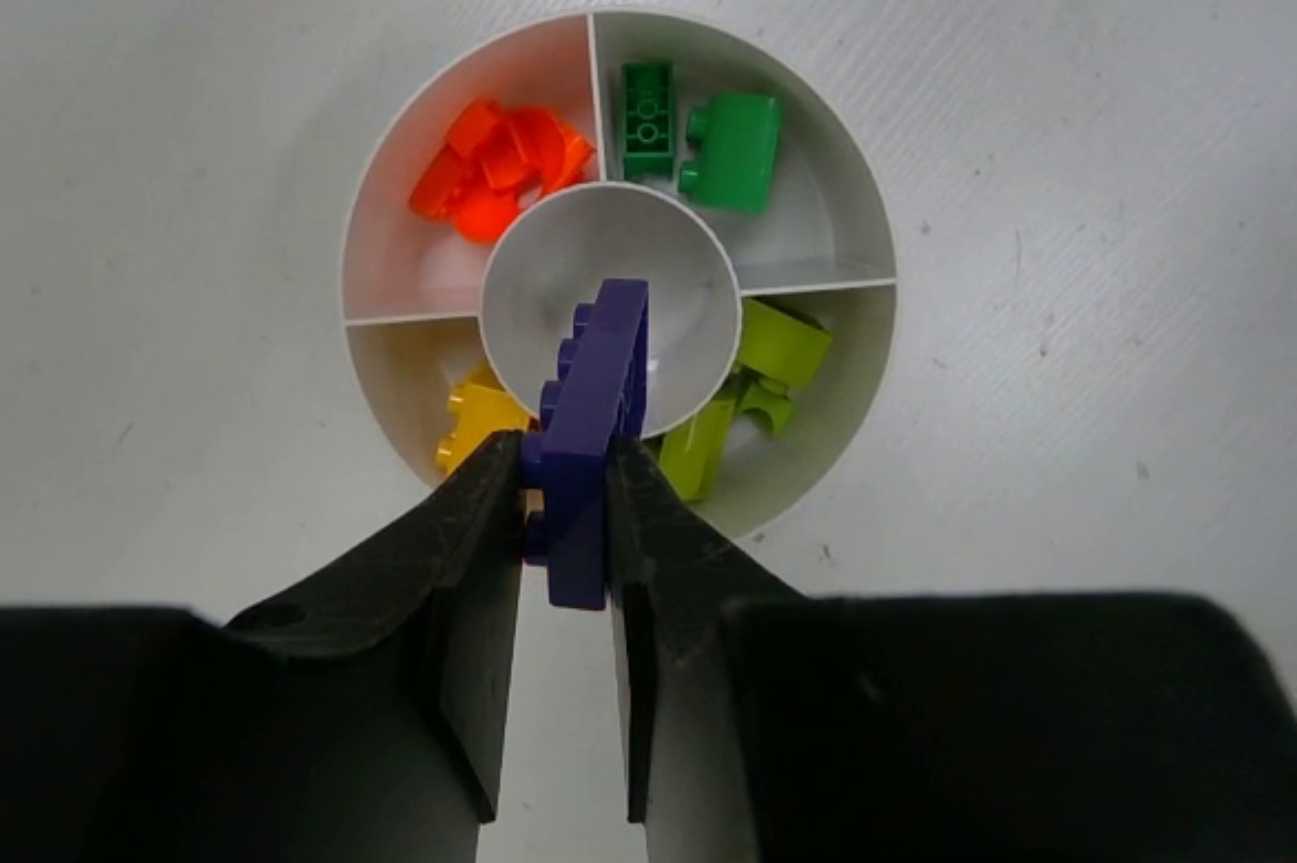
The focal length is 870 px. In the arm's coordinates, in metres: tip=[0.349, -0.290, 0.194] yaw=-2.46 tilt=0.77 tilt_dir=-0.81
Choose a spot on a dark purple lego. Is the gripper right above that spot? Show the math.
Dark purple lego: at (596, 403)
Spot straight below the gripper: (561, 449)
Error right in the picture ≈ 0.007 m
Error up in the picture ≈ 0.010 m
Picture right, in the arm's axes = (cos(yaw), sin(yaw)) = (cos(-2.46), sin(-2.46)) = (-0.777, -0.630)
Picture up, in the arm's axes = (-sin(yaw), cos(yaw)) = (0.630, -0.777)
Move = error right × picture right + error up × picture up = 0.007 × (-0.777, -0.630) + 0.010 × (0.630, -0.777) = (0.001, -0.012) m
Target = tip + move = (0.349, -0.290) + (0.001, -0.012) = (0.350, -0.302) m
Length of the move = √(0.001² + (-0.012)²) = 0.012 m
Lined up (within 0.02 m)? 0.012 < 0.02, so yes
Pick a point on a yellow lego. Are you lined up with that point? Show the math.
Yellow lego: at (483, 408)
Spot straight below the gripper: (561, 449)
Error right in the picture ≈ -0.032 m
Error up in the picture ≈ -0.009 m, after correcting for the viewing angle (in raw pixels, the point is above the landing spot)
Picture right, in the arm's axes = (cos(yaw), sin(yaw)) = (cos(-2.46), sin(-2.46)) = (-0.777, -0.630)
Picture up, in the arm's axes = (-sin(yaw), cos(yaw)) = (0.630, -0.777)
Move = error right × picture right + error up × picture up = -0.032 × (-0.777, -0.630) + (-0.009) × (0.630, -0.777) = (0.019, 0.027) m
Target = tip + move = (0.349, -0.290) + (0.019, 0.027) = (0.368, -0.263) m
Length of the move = √(0.019² + 0.027²) = 0.033 m
Lined up (within 0.02 m)? 0.033 ≥ 0.02, so no
